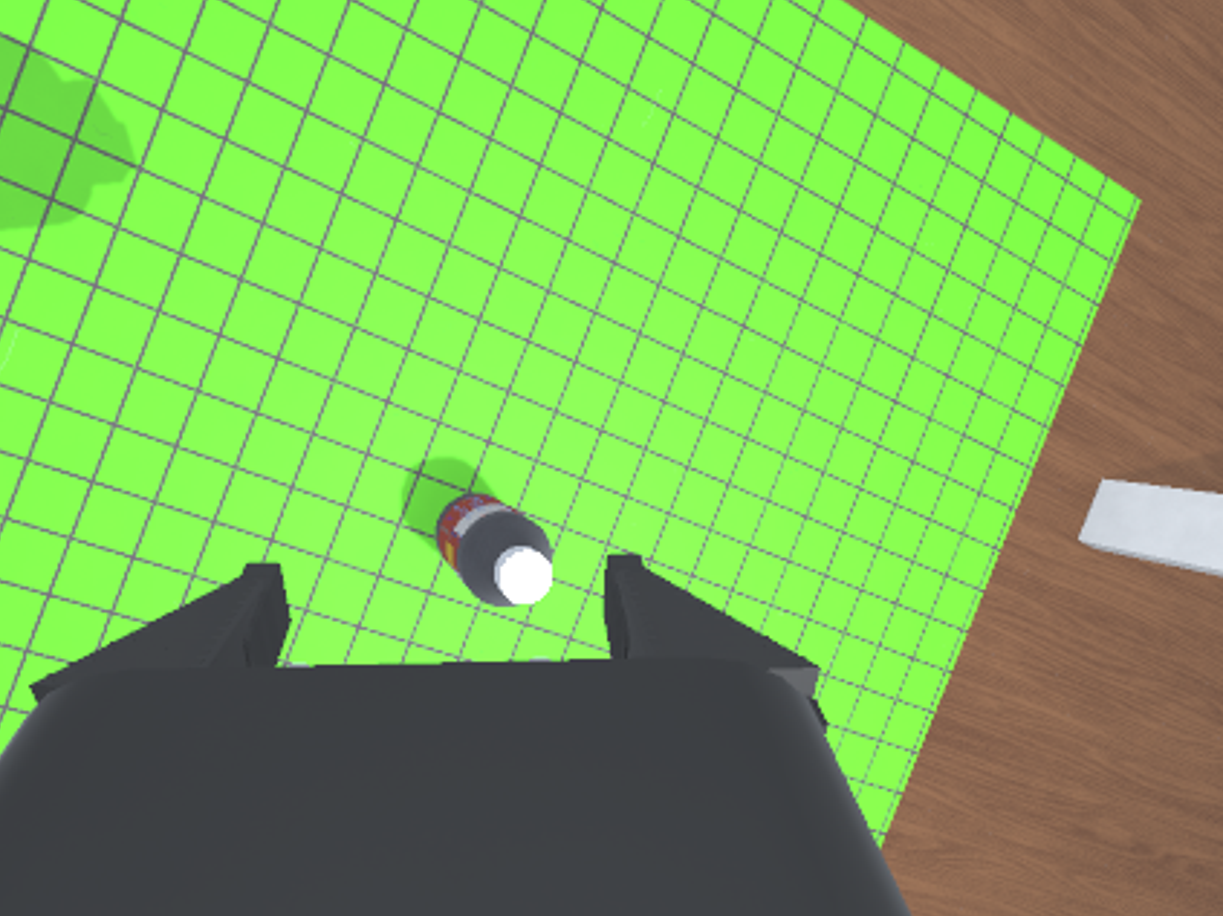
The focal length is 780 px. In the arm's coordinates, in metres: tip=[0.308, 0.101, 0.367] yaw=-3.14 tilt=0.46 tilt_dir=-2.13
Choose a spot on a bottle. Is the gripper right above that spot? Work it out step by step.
Bottle: at (495, 550)
Going straight down, the gripper lands at: (341, 440)
Error right in the image ≈ 0.078 m
Error up in the image ≈ -0.057 m
Image right, in the arm's axes = (cos(yaw), sin(yaw)) = (cos(-3.14), sin(-3.14)) = (-1.000, -0.002)
Image up, in the arm's axes = (-sin(yaw), cos(yaw)) = (0.002, -1.000)
Move = error right * image right + error up * image up = 0.078 * (-1.000, -0.002) + (-0.057) * (0.002, -1.000) = (-0.078, 0.057) m
Goal = tip + move = (0.308, 0.101) + (-0.078, 0.057) = (0.230, 0.158) m
Length of the move = sqrt((-0.078)^2 + 0.057^2) = 0.097 m
Lined up (within 0.02 m)? 0.097 >= 0.02, so no
